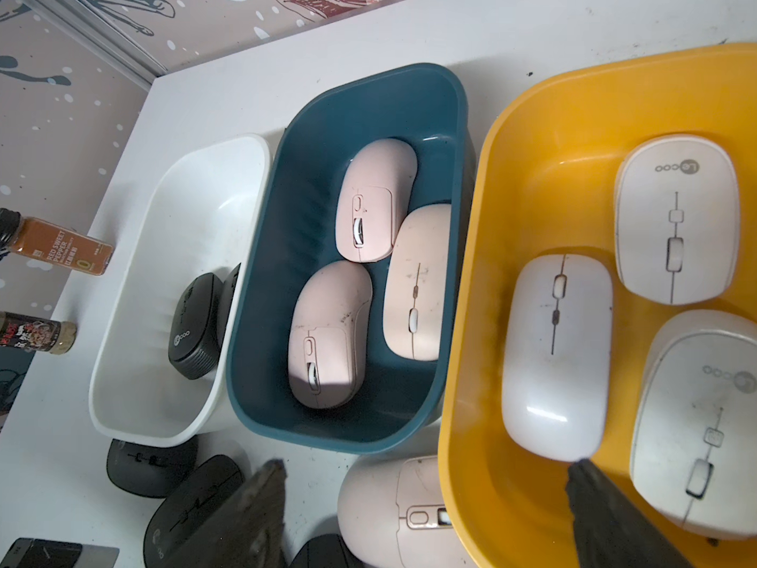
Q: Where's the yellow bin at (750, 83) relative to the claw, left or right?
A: Looks like right.
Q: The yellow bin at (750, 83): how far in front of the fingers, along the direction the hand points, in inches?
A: Estimated 5.4in.
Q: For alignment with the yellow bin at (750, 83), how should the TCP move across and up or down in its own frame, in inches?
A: You'd move 6.3in to the right and 3.4in up.
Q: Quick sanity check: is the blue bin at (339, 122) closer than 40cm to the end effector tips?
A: yes
